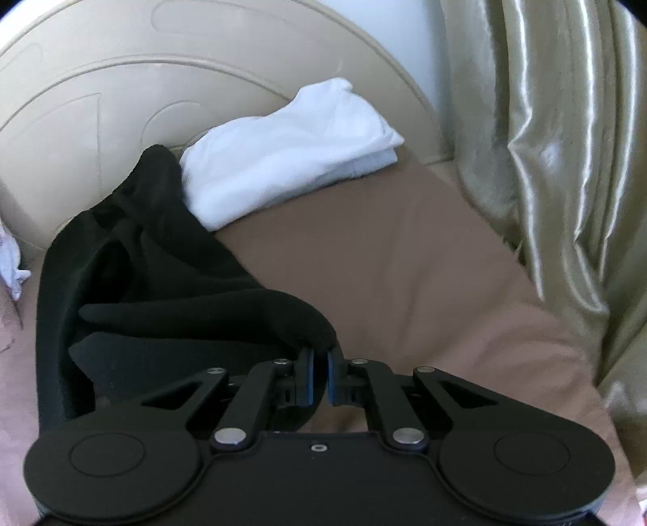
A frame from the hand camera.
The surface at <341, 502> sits 1.5 inches from the camera.
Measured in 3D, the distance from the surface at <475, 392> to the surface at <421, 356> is 5.2 inches.
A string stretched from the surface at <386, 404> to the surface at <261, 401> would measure 1.2 inches.
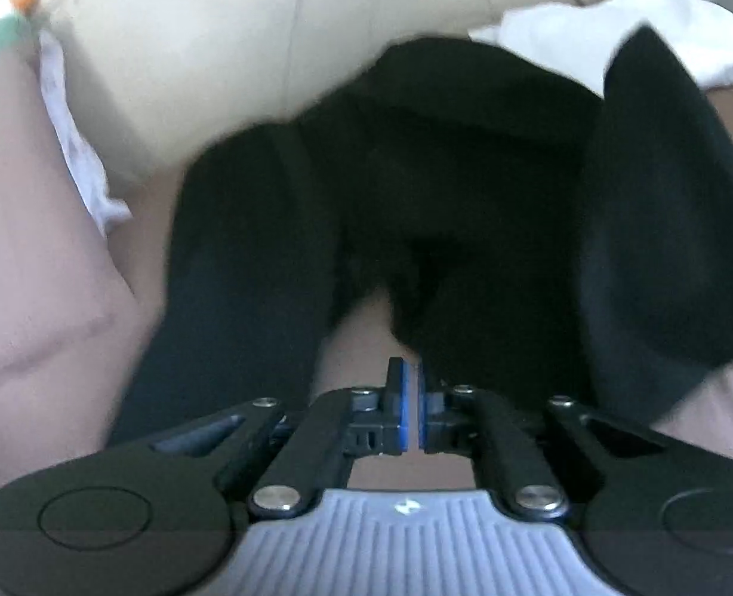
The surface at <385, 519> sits 2.5 inches from the camera.
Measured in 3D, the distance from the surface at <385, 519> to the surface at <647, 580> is 1.6 inches.
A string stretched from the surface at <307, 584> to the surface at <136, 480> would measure 1.5 inches.
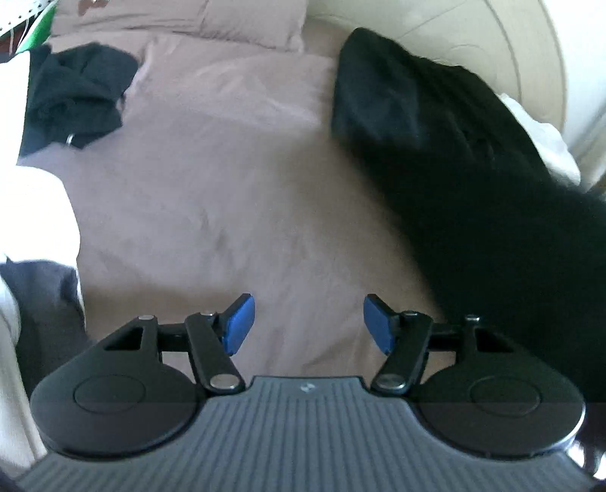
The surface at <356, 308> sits 8.6 inches from the camera.
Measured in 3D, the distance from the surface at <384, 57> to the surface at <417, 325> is 19.1 inches.
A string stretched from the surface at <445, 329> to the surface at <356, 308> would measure 5.0 inches.
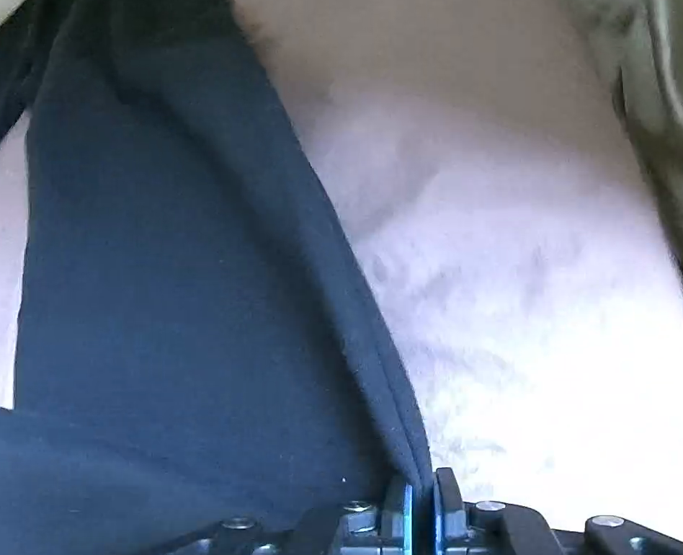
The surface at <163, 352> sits 6.5 inches from the camera.
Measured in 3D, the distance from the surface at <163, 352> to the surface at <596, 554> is 5.4 inches.
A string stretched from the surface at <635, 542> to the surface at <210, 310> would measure 5.2 inches.
